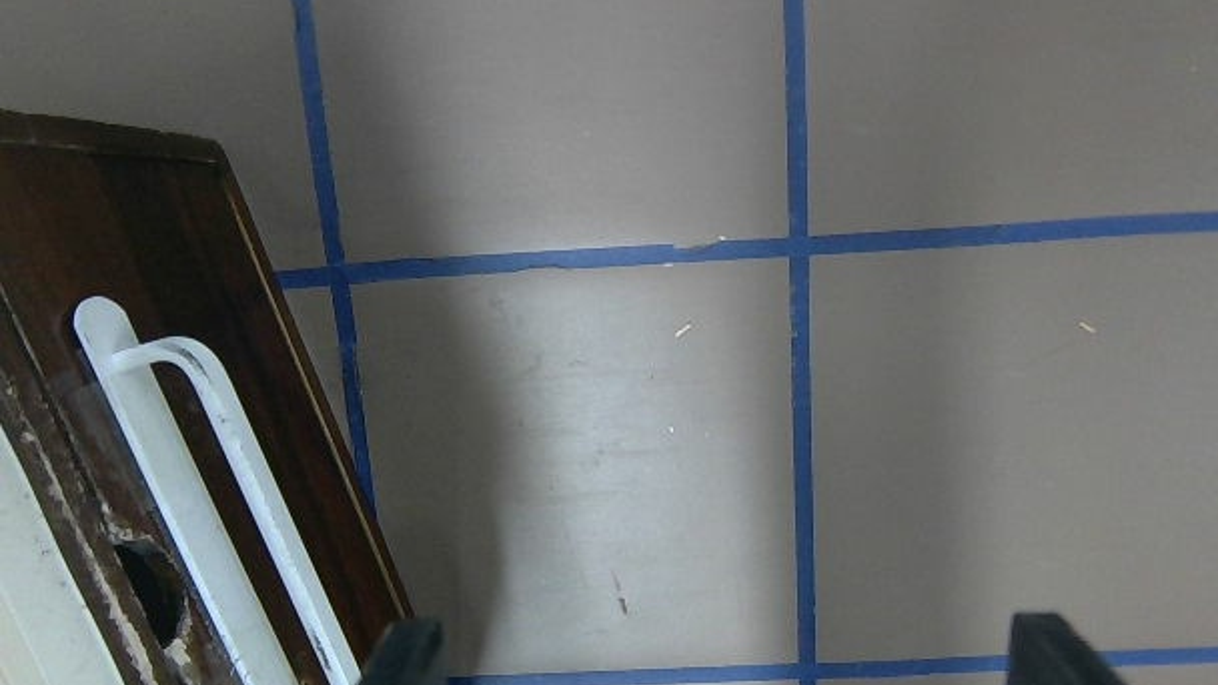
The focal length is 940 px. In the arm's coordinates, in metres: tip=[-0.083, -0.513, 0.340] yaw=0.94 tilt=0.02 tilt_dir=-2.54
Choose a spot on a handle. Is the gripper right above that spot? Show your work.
Handle: pixel (123, 361)
Spot straight below the gripper: (707, 355)
Gap right in the picture ≈ -0.205 m
Gap up in the picture ≈ 0.025 m
Picture right, in the arm's axes = (cos(yaw), sin(yaw)) = (cos(0.94), sin(0.94)) = (0.590, 0.808)
Picture up, in the arm's axes = (-sin(yaw), cos(yaw)) = (-0.808, 0.590)
Move = gap right × picture right + gap up × picture up = -0.205 × (0.590, 0.808) + 0.025 × (-0.808, 0.590) = (-0.141, -0.151) m
New position = tip + move = (-0.083, -0.513) + (-0.141, -0.151) = (-0.224, -0.664) m
Length of the move = √((-0.141)² + (-0.151)²) = 0.207 m
Lined up (within 0.02 m)? 0.207 ≥ 0.02, so no
